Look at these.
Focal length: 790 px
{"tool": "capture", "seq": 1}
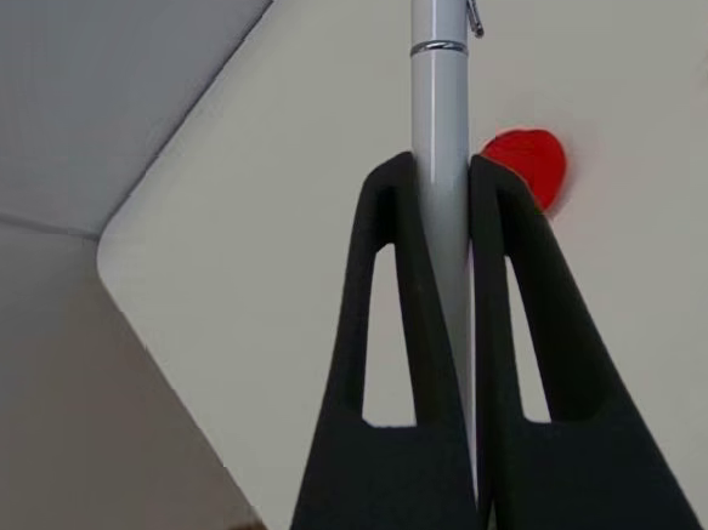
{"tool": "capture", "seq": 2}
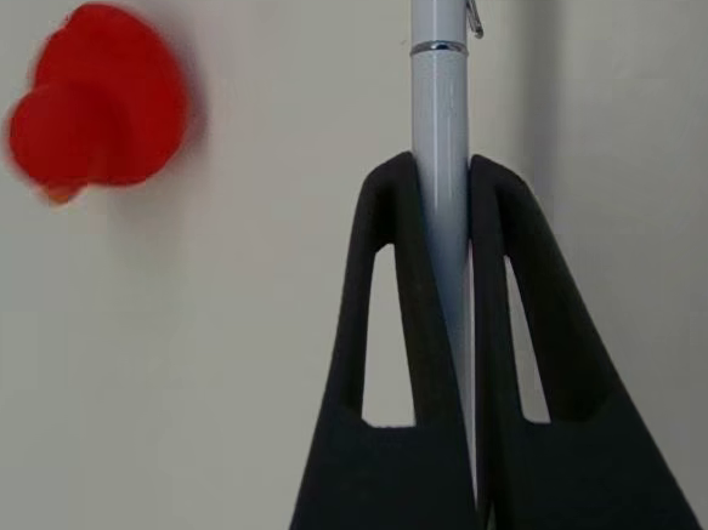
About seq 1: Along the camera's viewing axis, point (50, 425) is 68cm out.
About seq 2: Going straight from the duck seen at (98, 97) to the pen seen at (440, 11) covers 12cm.
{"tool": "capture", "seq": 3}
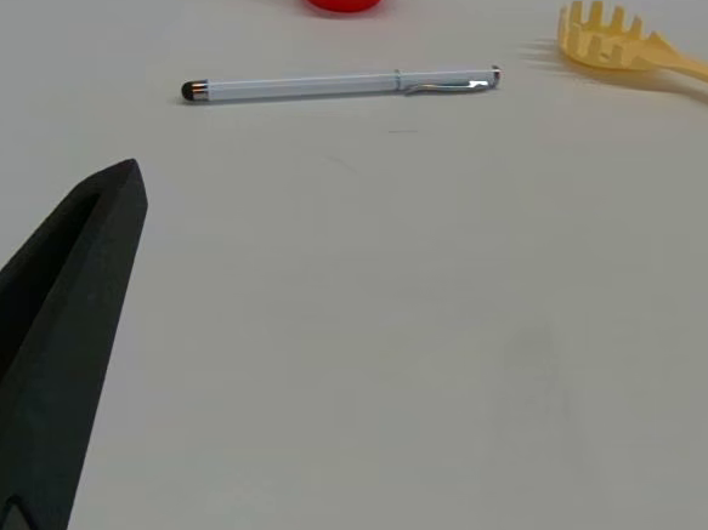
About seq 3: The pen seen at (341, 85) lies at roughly 34cm from the camera.
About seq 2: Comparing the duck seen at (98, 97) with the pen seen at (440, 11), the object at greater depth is the duck.
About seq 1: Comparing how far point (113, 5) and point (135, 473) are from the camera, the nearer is point (113, 5).
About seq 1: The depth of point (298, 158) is 49cm.
